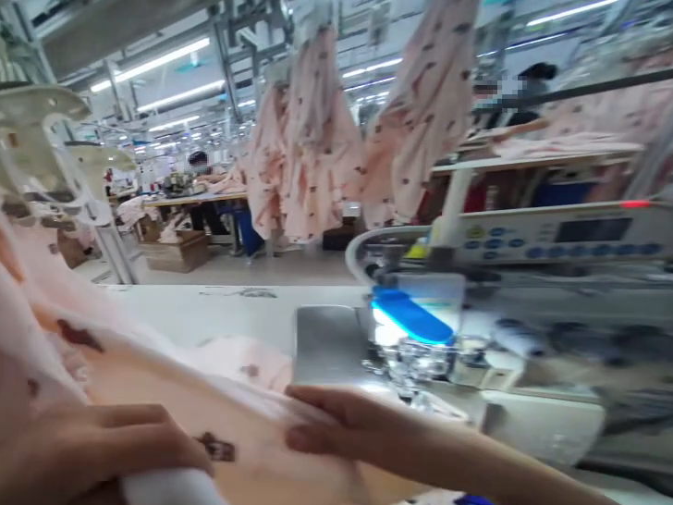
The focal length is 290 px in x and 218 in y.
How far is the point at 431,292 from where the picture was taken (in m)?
0.327

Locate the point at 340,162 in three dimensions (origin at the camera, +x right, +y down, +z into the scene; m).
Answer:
(0.005, -0.548, 1.617)

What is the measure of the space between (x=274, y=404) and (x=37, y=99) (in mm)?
376

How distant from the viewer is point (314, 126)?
56.86 inches

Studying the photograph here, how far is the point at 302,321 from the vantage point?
17.32 inches

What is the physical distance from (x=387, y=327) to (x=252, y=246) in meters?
2.398

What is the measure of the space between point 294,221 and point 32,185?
1.705 m

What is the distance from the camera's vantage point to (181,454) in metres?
0.098

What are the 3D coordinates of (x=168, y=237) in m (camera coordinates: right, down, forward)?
(-1.325, -0.221, 2.324)

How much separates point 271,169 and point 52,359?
185.3 centimetres

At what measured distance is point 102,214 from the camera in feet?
0.878

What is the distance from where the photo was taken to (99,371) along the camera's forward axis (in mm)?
156

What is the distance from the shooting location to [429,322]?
0.290 metres

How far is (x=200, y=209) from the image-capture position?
2941 millimetres

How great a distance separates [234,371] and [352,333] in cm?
18.4

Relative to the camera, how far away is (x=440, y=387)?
1.170 feet

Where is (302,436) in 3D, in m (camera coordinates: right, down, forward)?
(-0.015, 0.163, 0.200)
